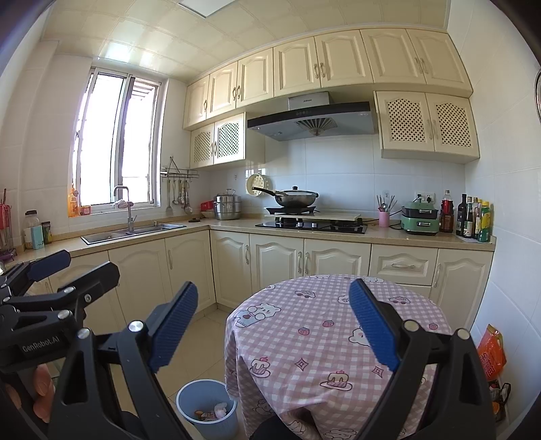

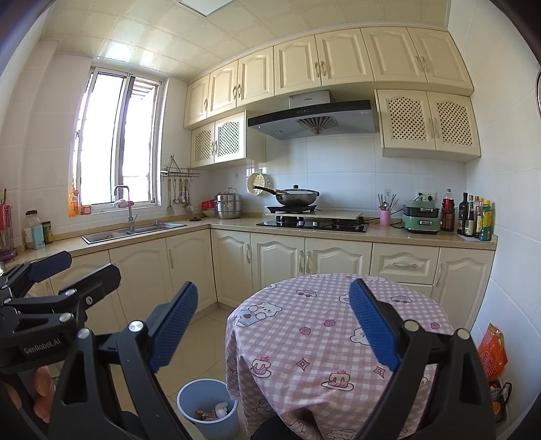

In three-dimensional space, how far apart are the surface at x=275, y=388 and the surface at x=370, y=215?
1.53m
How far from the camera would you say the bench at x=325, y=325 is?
Depth: 0.44m.
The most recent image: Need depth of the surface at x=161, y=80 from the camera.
I'd say 1.60m.
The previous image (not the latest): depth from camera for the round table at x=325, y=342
0.38m from the camera.
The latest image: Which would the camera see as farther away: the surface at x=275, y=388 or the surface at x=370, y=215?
The more distant is the surface at x=370, y=215.
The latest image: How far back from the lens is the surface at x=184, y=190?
2.00m, roughly.
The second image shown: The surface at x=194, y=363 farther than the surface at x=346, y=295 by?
About 0.46m further away.
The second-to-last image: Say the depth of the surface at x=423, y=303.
Its depth is about 0.46m.
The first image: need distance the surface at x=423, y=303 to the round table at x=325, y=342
Roughly 0.34m in a straight line.
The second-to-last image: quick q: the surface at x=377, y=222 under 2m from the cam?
yes
